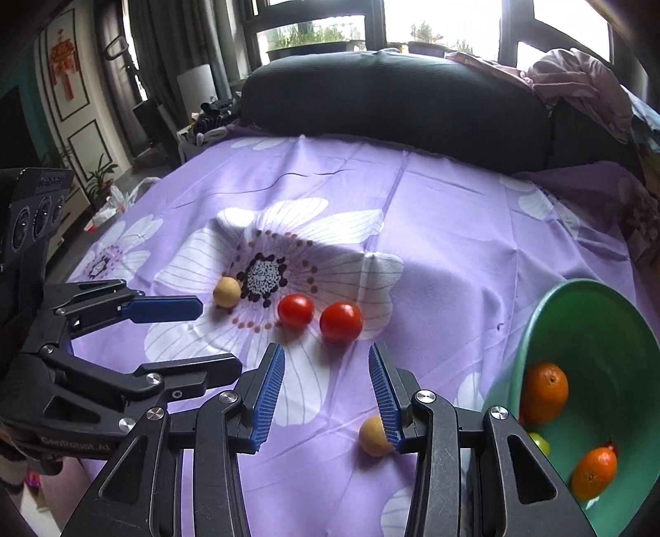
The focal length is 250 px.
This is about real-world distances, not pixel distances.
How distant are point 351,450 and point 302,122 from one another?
24.17 inches

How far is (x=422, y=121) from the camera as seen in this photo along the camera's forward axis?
402 mm

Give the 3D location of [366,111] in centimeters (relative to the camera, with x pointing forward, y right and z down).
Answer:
(43.8, 7.9, -35.9)

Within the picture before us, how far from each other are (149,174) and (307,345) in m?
2.219

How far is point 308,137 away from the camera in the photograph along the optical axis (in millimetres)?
487

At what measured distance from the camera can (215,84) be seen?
840mm

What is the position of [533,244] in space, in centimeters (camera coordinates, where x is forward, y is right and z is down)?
(23.4, 25.0, -4.8)

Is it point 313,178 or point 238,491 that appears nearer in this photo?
point 238,491

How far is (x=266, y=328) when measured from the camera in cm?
20.7

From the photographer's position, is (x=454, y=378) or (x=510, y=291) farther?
(x=510, y=291)

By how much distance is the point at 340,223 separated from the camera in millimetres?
248

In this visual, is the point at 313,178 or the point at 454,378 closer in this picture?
the point at 454,378

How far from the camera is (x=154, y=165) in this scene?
1.638 metres

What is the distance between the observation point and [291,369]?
182mm

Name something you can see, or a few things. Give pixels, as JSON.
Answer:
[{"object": "green bowl", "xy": [594, 305]}, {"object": "small green fruit", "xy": [539, 443]}, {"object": "purple flowered cloth", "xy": [454, 255]}]

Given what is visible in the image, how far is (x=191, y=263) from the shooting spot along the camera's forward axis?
9.19 inches

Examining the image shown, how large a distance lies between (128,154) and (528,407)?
289.7 cm

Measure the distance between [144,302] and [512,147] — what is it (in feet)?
1.939
